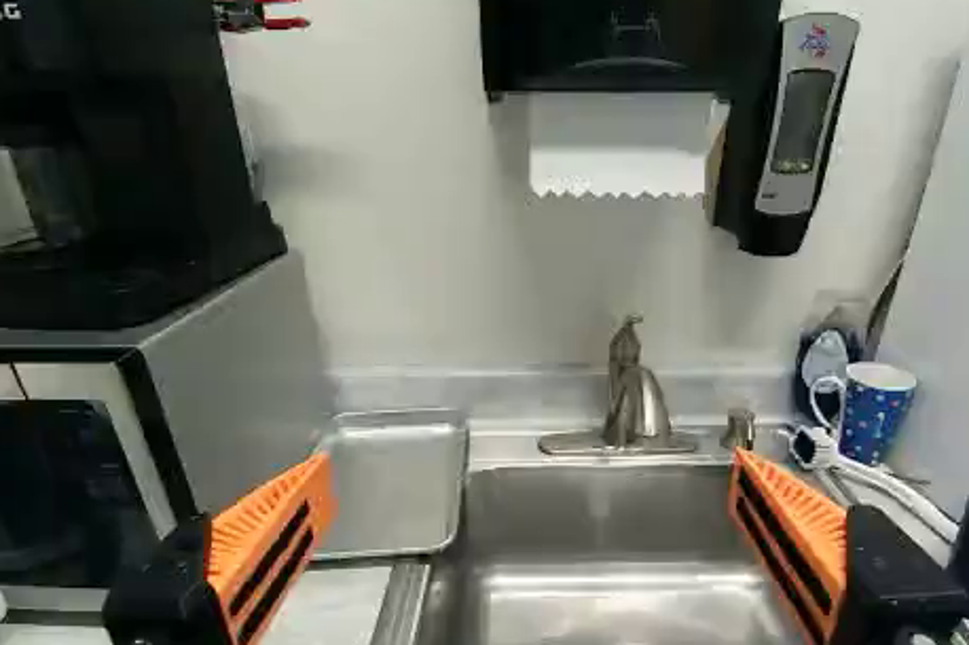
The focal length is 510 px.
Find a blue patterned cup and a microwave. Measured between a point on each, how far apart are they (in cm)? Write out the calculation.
Blue patterned cup: at (876, 390), depth: about 70.9 cm
Microwave: at (68, 445), depth: about 43.0 cm
Difference across the image: about 88.8 cm
Depth difference = 70.9 - 43.0 = 27.9 cm
Total distance = sqrt(difference across the image^2 + depth difference^2) = sqrt(88.8^2 + 27.9^2) = 93.1 cm
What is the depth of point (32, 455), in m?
0.43
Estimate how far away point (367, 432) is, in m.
0.85
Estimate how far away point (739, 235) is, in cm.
72.0
